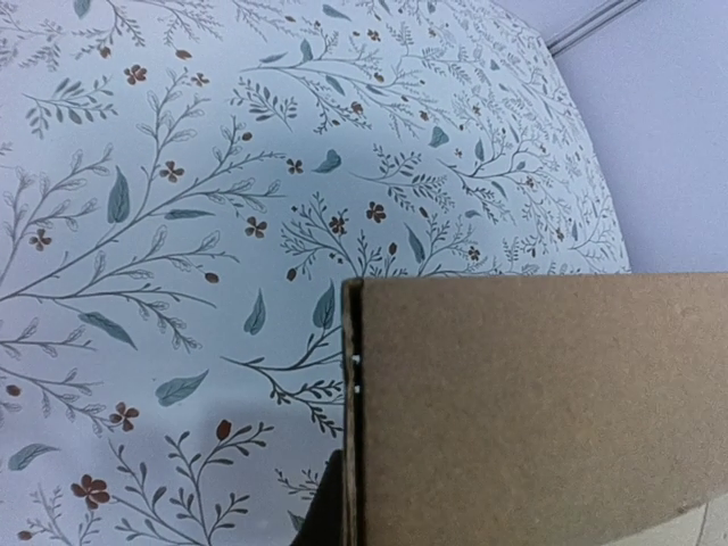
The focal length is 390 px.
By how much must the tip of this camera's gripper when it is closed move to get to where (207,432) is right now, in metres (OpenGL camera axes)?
(-0.082, -0.036, -0.092)

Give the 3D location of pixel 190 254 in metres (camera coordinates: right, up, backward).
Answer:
(-0.096, 0.007, -0.205)

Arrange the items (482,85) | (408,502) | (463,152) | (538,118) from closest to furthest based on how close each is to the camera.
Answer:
(408,502) → (463,152) → (482,85) → (538,118)

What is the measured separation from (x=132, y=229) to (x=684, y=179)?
0.78 m

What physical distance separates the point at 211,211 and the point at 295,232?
5.5 centimetres

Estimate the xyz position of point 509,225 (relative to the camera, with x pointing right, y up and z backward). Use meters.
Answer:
(0.151, 0.042, -0.373)

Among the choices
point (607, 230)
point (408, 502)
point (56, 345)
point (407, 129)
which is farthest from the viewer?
point (607, 230)

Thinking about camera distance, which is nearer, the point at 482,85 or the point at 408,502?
the point at 408,502

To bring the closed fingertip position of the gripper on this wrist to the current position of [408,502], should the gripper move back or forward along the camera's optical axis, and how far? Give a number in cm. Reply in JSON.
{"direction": "back", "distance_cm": 4.7}

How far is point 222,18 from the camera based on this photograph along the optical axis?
0.25m

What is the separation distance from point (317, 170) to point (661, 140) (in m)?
0.67

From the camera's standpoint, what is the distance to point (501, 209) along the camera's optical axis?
1.224 feet

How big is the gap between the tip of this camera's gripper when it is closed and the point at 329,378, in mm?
141

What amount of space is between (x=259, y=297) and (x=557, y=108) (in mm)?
590

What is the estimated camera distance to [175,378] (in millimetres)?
183

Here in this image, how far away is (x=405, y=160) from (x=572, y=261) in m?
0.27

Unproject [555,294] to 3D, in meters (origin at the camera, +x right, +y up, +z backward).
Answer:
(0.036, -0.005, -0.065)

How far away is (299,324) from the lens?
0.23 metres

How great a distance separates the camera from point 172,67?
0.22 metres

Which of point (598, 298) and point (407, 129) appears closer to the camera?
point (598, 298)

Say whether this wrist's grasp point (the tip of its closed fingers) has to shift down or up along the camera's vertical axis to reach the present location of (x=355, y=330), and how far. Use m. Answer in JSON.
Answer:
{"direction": "up", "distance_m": 0.042}

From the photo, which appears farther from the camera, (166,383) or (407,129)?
(407,129)

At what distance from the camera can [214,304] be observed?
0.20 m

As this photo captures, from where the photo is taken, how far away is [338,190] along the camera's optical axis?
0.27 m

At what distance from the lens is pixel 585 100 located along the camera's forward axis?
66.2 centimetres

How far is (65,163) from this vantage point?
0.17 meters

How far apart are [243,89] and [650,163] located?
0.70 meters
